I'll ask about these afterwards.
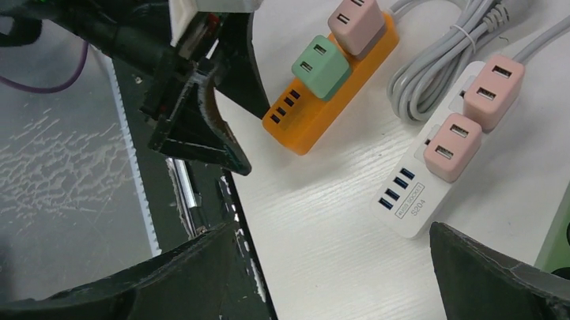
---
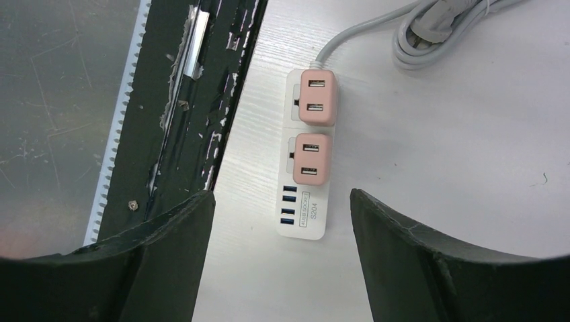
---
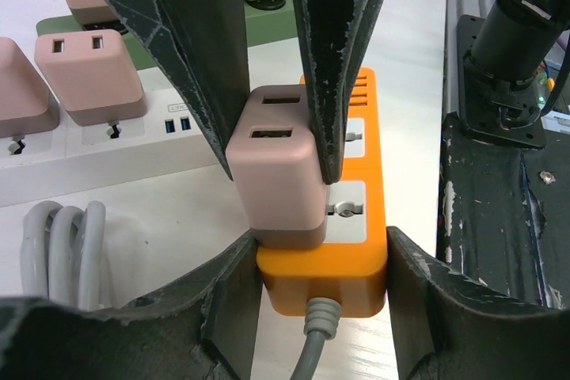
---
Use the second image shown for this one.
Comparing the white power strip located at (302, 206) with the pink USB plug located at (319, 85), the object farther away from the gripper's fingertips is the white power strip.
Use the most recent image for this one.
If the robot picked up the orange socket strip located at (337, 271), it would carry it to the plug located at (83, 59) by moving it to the left in the frame.
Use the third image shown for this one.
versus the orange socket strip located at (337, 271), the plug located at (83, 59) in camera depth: farther
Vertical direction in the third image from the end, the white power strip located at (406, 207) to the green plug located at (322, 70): up.
